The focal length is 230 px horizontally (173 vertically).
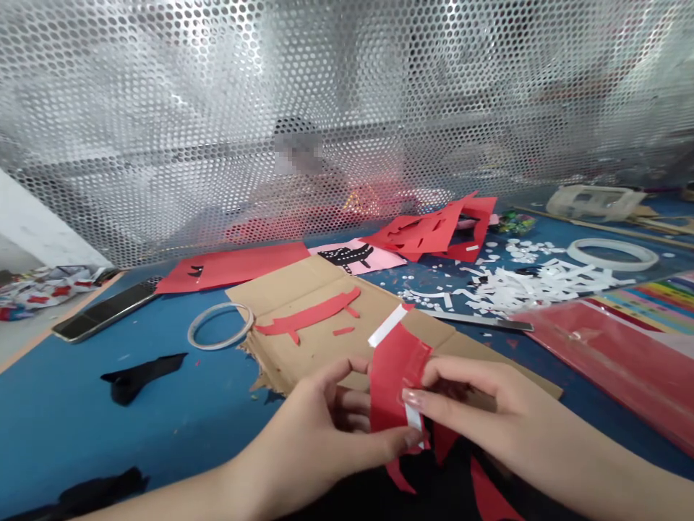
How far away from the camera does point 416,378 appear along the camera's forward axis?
15.6 cm

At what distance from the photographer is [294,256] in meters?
0.462

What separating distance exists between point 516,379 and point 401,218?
0.450 m

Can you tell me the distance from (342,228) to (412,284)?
27.5cm

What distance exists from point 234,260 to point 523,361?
486 mm

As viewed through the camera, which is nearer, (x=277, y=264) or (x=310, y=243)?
(x=277, y=264)

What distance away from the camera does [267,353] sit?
25.7 centimetres

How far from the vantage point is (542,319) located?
269 mm

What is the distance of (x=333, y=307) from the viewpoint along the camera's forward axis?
0.316 m

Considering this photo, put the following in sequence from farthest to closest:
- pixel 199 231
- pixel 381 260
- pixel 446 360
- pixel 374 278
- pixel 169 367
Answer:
1. pixel 199 231
2. pixel 381 260
3. pixel 374 278
4. pixel 169 367
5. pixel 446 360

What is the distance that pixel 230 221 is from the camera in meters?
0.520

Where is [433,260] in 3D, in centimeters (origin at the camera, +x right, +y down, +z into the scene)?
(15.1, 0.0, 41.2)

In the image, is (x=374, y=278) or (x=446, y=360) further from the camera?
(x=374, y=278)

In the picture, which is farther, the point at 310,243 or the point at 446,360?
the point at 310,243

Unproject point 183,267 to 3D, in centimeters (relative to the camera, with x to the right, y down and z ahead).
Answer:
(-34.0, 2.0, 45.5)

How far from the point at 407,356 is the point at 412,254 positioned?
27.3cm

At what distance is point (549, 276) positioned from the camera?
0.338m

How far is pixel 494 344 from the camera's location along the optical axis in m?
0.254

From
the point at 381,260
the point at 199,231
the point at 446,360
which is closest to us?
the point at 446,360

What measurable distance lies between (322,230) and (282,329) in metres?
0.342

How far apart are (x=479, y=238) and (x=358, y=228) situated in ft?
0.847

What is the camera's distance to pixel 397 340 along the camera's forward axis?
0.164 meters

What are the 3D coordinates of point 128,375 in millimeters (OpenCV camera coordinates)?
(-246, 171, 245)
